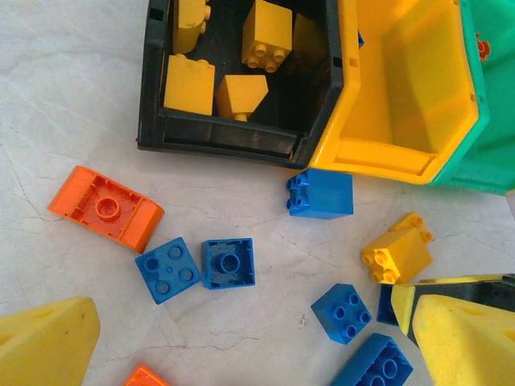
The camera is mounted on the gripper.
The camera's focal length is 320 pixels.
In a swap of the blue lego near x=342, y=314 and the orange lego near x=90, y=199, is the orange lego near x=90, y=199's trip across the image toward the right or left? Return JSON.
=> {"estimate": "right"}
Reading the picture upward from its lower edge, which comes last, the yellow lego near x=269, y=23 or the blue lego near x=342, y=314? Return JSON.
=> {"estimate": "the yellow lego"}
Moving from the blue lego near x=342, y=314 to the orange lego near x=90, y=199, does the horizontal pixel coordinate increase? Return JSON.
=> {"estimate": "no"}
